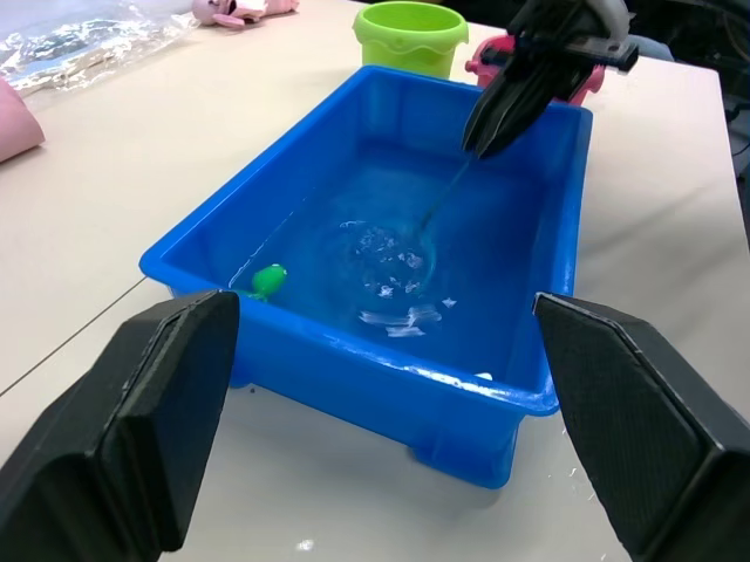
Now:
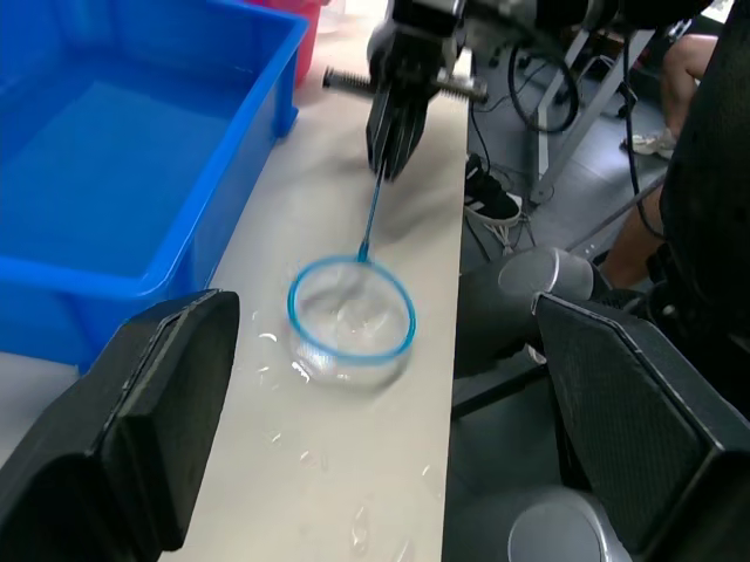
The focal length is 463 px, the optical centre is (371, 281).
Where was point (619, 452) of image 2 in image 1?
on the gripper
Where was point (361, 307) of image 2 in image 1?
hidden
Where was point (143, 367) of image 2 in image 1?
on the gripper
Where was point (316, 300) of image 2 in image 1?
hidden
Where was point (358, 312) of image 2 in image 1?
hidden
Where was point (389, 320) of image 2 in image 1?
hidden
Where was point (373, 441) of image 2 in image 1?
out of view
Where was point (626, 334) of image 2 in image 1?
on the gripper
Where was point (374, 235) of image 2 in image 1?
hidden
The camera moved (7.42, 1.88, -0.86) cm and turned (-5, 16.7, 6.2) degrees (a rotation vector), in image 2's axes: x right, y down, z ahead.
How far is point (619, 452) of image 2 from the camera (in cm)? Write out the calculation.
Same point in image 1: it moves with the camera, so can't triangulate
Depth ≈ 6.8 cm
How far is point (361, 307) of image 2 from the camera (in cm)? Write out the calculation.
Same point in image 1: hidden, so can't triangulate
Depth ≈ 27.8 cm
